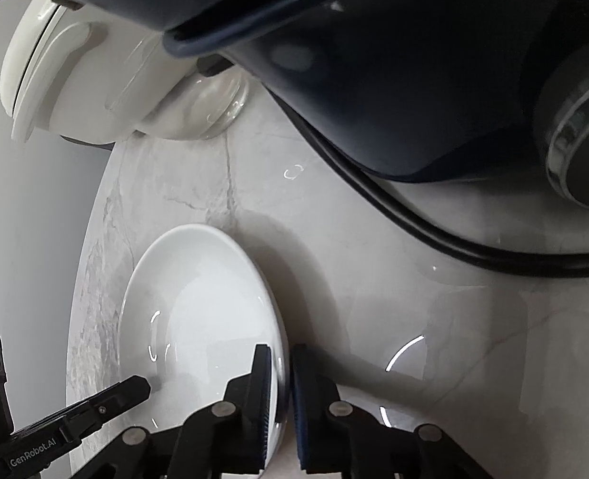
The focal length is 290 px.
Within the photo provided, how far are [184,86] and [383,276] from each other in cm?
21.0

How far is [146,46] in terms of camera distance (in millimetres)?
173

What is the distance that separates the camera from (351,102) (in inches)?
2.38

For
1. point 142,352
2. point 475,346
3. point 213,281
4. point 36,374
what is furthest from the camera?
point 36,374

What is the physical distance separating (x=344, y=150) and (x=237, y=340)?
0.104 metres

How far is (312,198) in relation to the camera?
0.142 metres

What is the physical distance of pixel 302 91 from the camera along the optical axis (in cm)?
6.0

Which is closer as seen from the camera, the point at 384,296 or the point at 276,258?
the point at 384,296

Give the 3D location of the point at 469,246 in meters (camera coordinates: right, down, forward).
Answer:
(0.062, 0.001, 0.090)

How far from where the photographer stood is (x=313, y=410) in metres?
0.074

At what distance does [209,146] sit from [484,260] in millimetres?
195

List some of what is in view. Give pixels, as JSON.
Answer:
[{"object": "black cord", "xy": [443, 243]}]

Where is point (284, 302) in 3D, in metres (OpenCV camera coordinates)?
(-0.005, 0.030, 0.136)

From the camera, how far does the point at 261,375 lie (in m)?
0.090

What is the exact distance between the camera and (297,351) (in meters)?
0.110

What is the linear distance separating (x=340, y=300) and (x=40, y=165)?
0.882 metres

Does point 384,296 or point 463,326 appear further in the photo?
point 384,296

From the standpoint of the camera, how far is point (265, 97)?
7.26 inches
